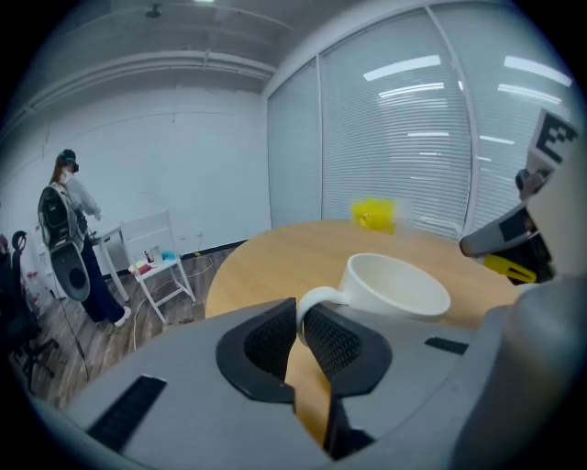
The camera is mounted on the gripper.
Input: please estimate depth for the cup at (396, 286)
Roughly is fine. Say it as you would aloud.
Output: Twelve centimetres.
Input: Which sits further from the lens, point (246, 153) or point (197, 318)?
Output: Point (246, 153).
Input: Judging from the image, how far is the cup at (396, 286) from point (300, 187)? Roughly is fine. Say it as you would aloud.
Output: One hundred forty-five centimetres.
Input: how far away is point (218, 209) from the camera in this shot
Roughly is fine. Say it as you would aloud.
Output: One hundred eighty-seven centimetres.
